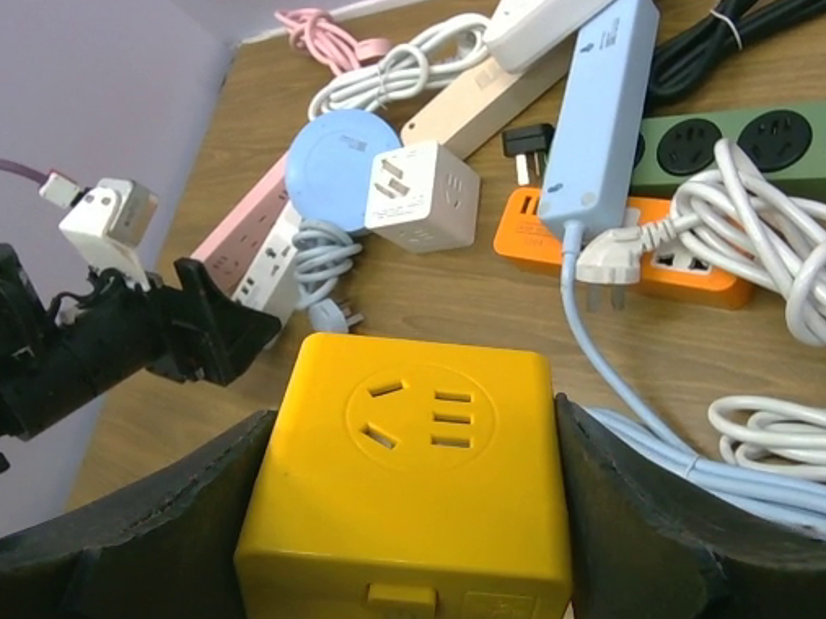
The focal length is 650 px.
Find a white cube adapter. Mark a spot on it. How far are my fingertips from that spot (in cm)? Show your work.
Where the fingertips would meet: at (415, 418), depth ≈ 14.9 cm
White cube adapter: at (419, 196), depth ≈ 44.2 cm
Ahead = object depth - fingertip depth = 44.2 - 14.9 = 29.3 cm
Right of the fingertips ≈ -0.8 cm
Down from the fingertips ≈ -11.5 cm
Total distance = √(ahead² + right² + down²) = √(29.3² + (-0.8)² + (-11.5)²) = 31.5 cm
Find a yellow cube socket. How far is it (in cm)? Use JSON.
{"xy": [413, 478], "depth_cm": 12.0}
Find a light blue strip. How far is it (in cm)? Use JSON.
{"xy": [598, 103], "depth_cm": 37.7}
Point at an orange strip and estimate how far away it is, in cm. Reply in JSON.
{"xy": [668, 282], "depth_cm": 35.3}
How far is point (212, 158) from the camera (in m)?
0.748
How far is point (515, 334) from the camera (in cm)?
43.6
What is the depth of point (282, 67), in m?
0.718
